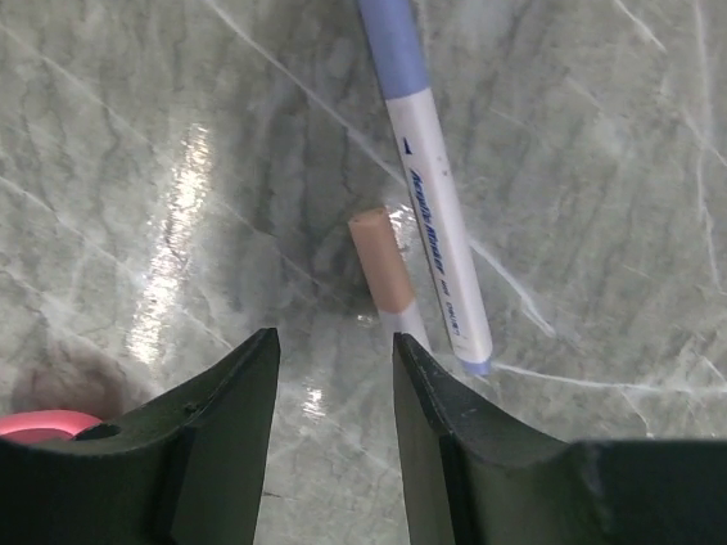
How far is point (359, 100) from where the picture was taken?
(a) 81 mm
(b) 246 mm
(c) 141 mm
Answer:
(c) 141 mm
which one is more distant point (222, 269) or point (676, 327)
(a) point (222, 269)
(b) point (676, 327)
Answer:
(b) point (676, 327)
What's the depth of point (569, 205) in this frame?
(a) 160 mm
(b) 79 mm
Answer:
(a) 160 mm
